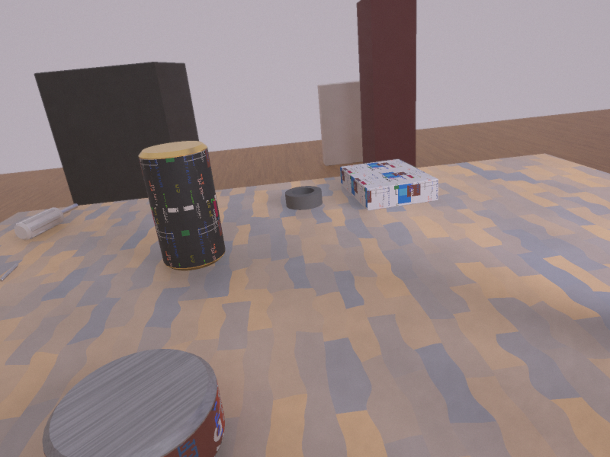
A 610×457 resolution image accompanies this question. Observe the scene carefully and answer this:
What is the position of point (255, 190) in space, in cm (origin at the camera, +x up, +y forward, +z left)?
(6.3, 69.2, 8.2)

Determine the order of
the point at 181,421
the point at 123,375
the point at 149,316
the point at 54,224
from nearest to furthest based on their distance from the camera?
1. the point at 181,421
2. the point at 123,375
3. the point at 149,316
4. the point at 54,224

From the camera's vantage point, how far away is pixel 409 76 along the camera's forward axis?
8.440ft

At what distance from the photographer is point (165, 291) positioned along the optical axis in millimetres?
394

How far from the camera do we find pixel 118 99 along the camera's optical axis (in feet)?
6.622

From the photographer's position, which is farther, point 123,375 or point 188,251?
point 188,251

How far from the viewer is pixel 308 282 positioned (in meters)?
0.384

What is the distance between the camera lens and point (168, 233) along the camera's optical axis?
0.414 metres

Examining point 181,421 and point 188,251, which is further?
point 188,251

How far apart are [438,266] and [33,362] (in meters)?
0.340

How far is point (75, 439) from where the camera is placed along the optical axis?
7.64 inches

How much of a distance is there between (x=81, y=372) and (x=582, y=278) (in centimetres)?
39.5

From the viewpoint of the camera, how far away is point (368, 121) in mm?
2804

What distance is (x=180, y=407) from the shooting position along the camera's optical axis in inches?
8.16

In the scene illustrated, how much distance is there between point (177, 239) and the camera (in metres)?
0.414

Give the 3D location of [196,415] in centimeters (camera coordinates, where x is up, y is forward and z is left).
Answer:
(-9.0, 20.3, 5.2)

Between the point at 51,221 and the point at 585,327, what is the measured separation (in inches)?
24.76

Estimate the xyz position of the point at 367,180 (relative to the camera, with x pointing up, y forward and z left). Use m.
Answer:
(0.066, 0.576, -0.085)

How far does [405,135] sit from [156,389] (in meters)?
2.672

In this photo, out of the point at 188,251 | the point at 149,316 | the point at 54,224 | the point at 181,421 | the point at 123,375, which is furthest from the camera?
the point at 54,224

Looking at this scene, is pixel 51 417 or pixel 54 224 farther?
pixel 54 224

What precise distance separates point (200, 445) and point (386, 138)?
8.693 feet

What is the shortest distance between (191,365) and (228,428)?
41 mm
